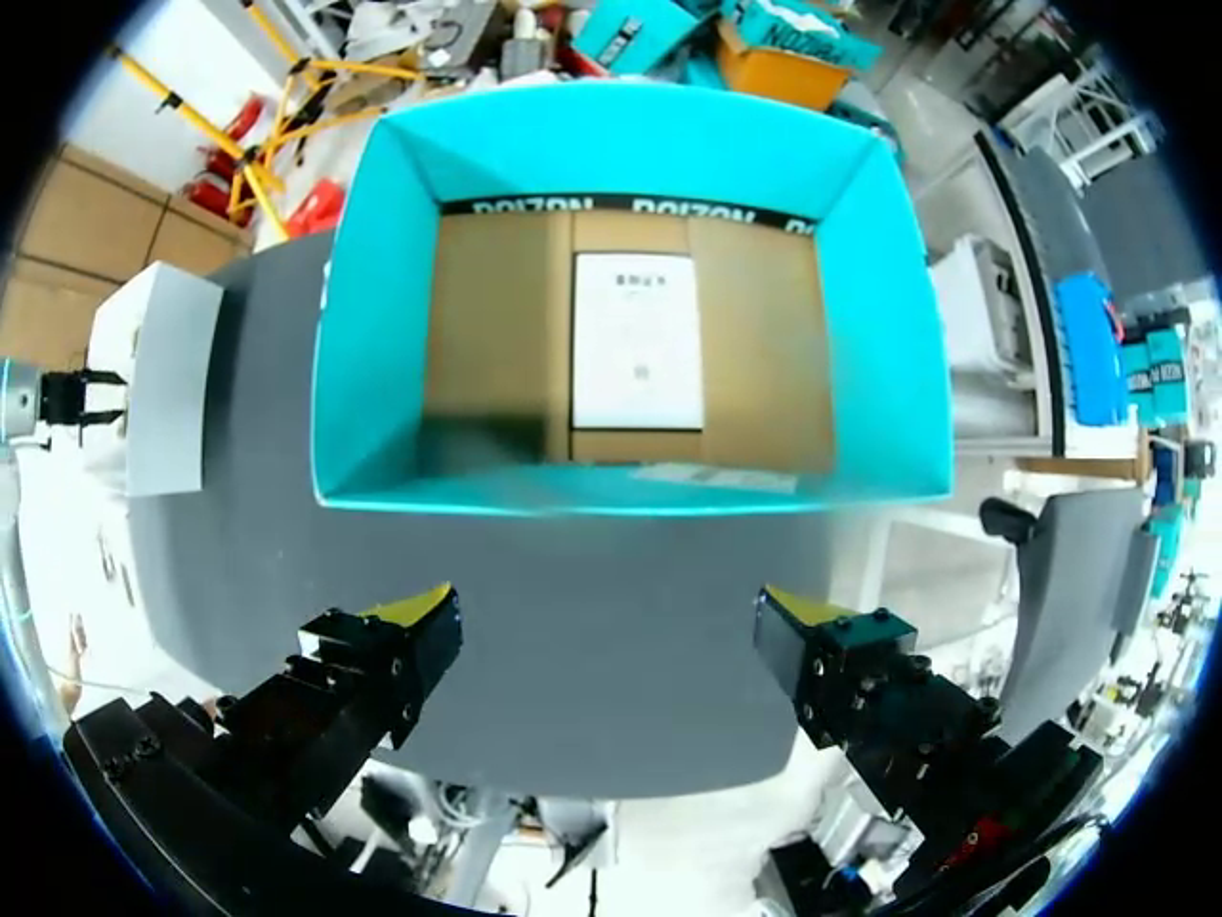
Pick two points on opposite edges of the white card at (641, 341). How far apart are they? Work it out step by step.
Real size ≈ 11.1 cm
Edges: (573, 340), (699, 342)
Size in the image = √((699 − 573)² + (342 − 340)²) = 126 px
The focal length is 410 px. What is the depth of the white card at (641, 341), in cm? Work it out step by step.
Distance = focal length × real size ÷ size in the image = 410 × 11.1 ÷ 126 = 36.1 cm
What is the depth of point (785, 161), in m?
0.250
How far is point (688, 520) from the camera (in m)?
0.348
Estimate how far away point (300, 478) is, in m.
0.345
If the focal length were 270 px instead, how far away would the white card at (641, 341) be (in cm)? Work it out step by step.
Distance = focal length × real size ÷ size in the image = 270 × 11.1 ÷ 126 = 23.8 cm
